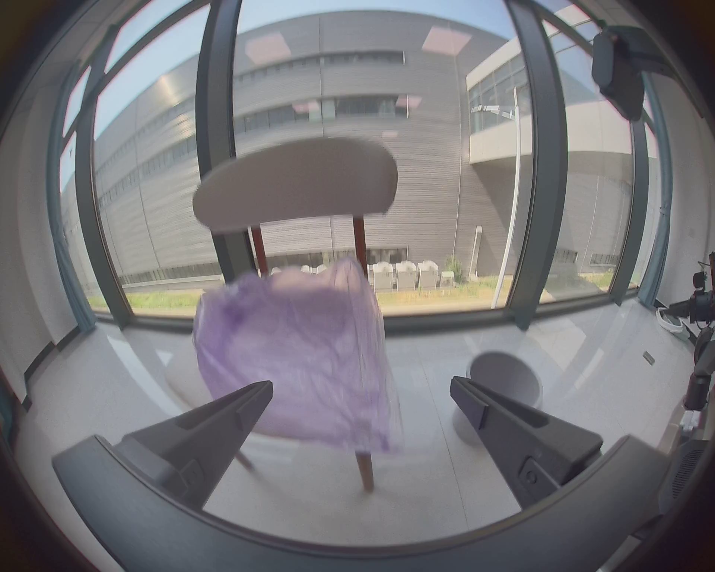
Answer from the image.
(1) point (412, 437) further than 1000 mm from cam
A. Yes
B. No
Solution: B.
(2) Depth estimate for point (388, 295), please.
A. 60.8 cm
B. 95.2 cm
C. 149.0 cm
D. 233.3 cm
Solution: B.
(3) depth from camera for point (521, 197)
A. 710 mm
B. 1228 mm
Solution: A.
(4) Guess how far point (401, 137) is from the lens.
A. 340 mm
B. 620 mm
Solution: B.
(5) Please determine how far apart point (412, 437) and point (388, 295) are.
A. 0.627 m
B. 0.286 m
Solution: A.
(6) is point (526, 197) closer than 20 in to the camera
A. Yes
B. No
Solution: B.
